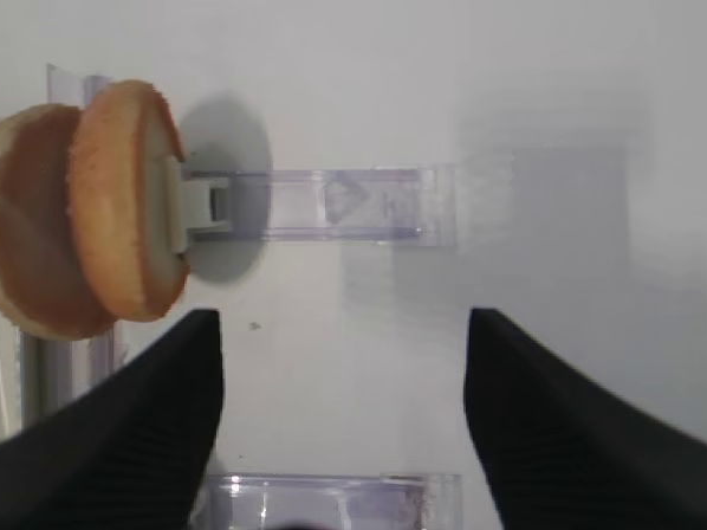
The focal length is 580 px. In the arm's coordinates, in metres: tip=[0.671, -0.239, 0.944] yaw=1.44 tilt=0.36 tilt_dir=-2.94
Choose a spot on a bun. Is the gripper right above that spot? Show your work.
Bun: at (17, 225)
Where the gripper would land: (379, 268)
Offset right in the image ≈ -0.118 m
Offset up in the image ≈ 0.021 m
Image right, in the arm's axes = (cos(yaw), sin(yaw)) = (cos(1.44), sin(1.44)) = (0.130, 0.991)
Image up, in the arm's axes = (-sin(yaw), cos(yaw)) = (-0.991, 0.130)
Move = offset right × image right + offset up × image up = -0.118 × (0.130, 0.991) + 0.021 × (-0.991, 0.130) = (-0.036, -0.114) m
Target = tip + move = (0.671, -0.239) + (-0.036, -0.114) = (0.635, -0.353) m
Distance to move = √((-0.036)² + (-0.114)²) = 0.120 m
Lined up (within 0.02 m)? 0.120 ≥ 0.02, so no
